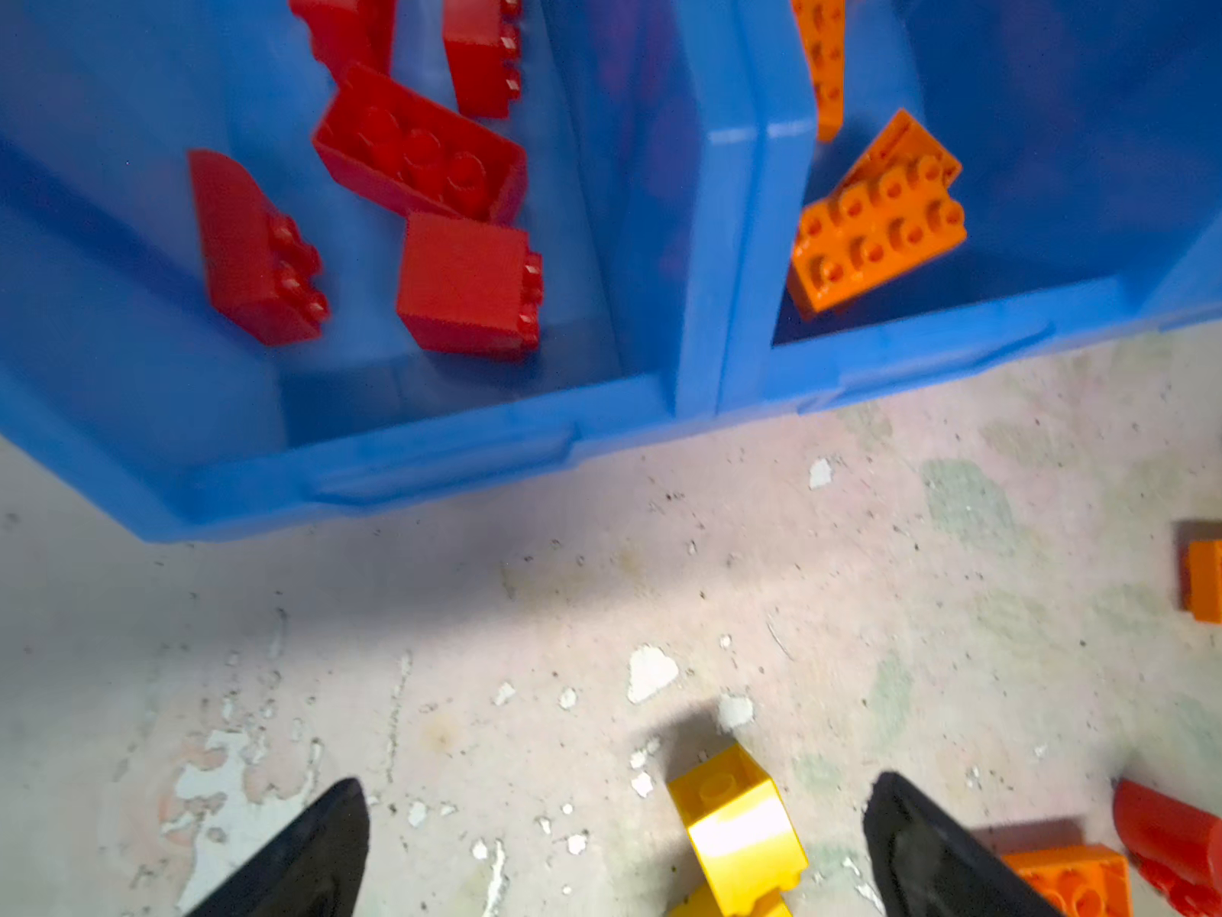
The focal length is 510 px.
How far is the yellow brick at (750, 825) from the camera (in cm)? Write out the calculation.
Actual size ≈ 3.1 cm
Edge pixels: (695, 850), (785, 810)
Size in pixels = sqrt((785 - 695)^2 + (850 - 810)^2) = 98 px
Depth = focal length * actual size / size in pixels = 510 * 3.1 / 98 = 16.1 cm
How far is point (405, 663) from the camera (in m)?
0.18
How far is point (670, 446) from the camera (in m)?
0.20
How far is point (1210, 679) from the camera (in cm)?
21.7
